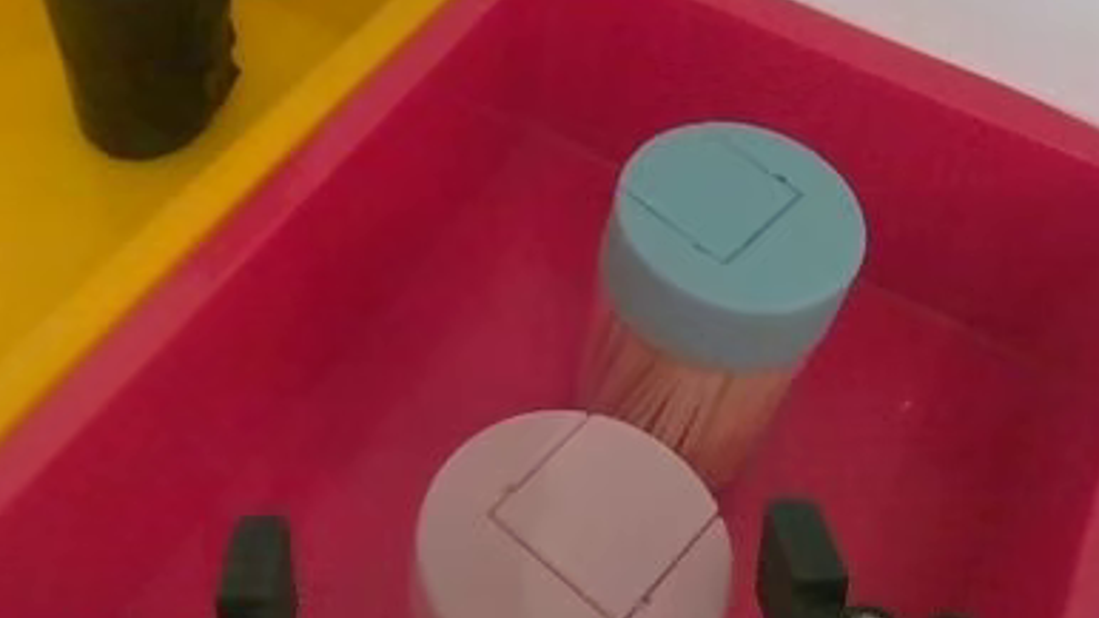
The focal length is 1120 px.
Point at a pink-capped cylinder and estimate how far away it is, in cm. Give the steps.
Position in the image: (570, 588)
Endpoints: (412, 598), (731, 579)
Span in pixels = sqrt((731 - 412)^2 + (598 - 579)^2) = 320 px
True span ≈ 4.8 cm
Depth = focal length * true span / span in pixels = 1120 * 4.8 / 320 = 16.8 cm
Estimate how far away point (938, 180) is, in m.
0.279
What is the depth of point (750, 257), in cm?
21.1
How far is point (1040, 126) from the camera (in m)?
0.263
